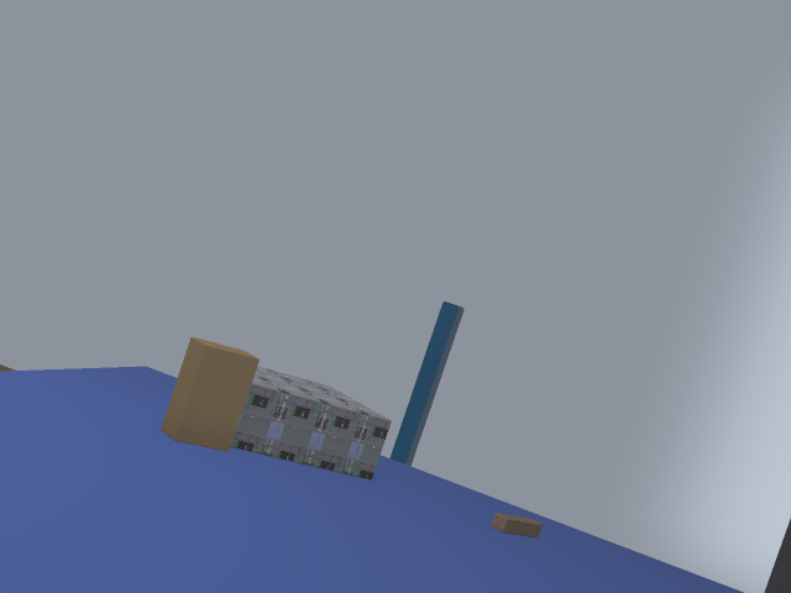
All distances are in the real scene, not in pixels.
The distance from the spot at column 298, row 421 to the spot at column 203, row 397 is 13.6 cm.
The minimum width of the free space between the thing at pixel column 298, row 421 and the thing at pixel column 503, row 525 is 14.6 cm.
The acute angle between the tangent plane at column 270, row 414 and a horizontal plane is 90 deg.
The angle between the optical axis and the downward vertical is 90 deg.
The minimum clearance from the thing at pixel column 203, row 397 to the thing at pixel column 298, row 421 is 1.3 cm.
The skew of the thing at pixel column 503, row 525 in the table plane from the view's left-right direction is 42 deg.
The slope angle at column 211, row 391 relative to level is 90 deg.
